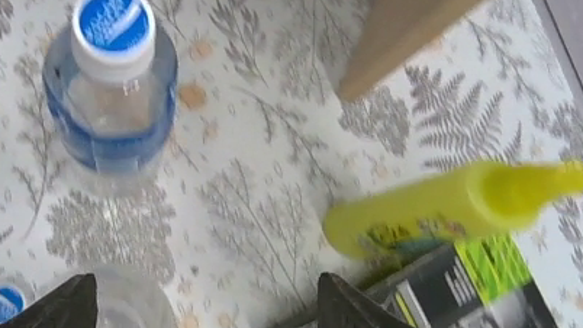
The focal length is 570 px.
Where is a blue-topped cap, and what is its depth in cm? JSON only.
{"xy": [112, 18], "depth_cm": 20.0}
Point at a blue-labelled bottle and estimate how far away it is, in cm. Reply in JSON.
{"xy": [112, 61], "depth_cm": 19.9}
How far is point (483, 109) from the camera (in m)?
0.466
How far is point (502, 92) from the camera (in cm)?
47.2
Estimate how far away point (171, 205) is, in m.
0.407
